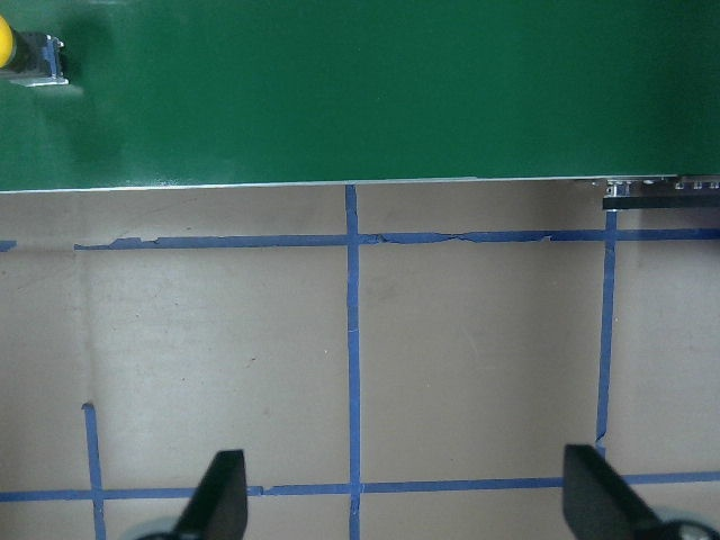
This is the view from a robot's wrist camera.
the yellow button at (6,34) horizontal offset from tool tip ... Left: 0.24 m.
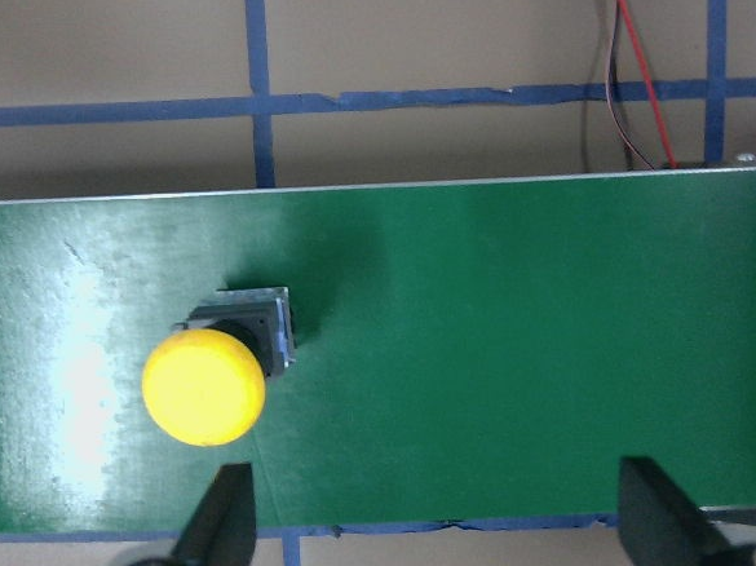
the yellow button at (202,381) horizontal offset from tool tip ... Left: 0.07 m.
